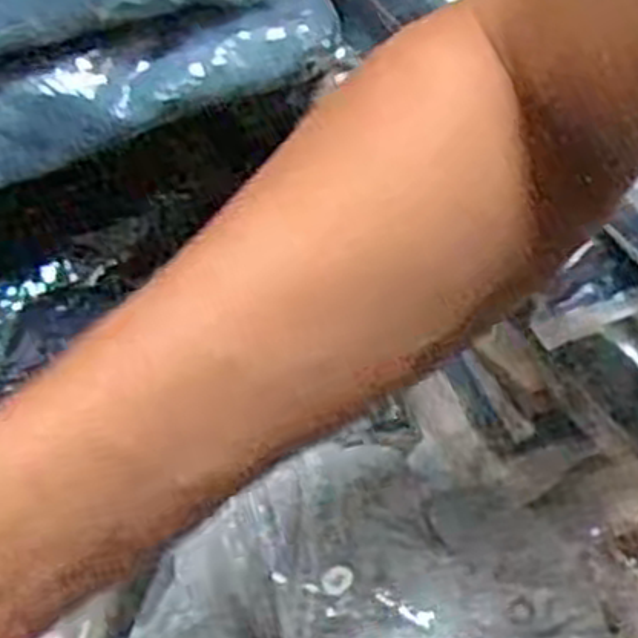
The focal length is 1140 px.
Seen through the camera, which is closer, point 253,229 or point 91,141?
point 253,229

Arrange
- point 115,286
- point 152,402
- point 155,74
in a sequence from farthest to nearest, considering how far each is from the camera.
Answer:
1. point 115,286
2. point 155,74
3. point 152,402

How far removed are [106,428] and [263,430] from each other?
4.3 centimetres

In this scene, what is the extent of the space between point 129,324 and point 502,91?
12.4cm

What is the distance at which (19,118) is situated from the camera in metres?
0.558

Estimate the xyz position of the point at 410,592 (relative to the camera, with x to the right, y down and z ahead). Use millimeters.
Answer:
(36, 107, 463)

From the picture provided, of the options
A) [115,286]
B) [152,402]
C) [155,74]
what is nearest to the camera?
[152,402]

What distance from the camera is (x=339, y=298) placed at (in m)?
0.317

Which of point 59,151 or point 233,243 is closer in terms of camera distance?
point 233,243

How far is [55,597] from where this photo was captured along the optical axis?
29.2cm

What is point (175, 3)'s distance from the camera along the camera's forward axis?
1.796ft

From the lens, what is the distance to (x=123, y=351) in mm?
302

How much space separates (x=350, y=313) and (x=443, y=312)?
0.029 metres

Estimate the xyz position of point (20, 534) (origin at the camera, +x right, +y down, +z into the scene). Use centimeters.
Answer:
(-7.1, 5.1, 28.4)

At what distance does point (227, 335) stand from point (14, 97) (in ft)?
0.968

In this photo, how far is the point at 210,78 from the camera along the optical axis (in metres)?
0.561

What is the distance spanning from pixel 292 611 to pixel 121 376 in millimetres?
201

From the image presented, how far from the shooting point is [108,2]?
541mm

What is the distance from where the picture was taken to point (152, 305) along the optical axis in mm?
309

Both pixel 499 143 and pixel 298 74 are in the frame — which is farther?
pixel 298 74

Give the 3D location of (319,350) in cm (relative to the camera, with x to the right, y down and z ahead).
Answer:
(0.0, 0.8, 31.8)

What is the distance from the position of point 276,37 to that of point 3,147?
0.145 meters

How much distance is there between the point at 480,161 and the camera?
323mm
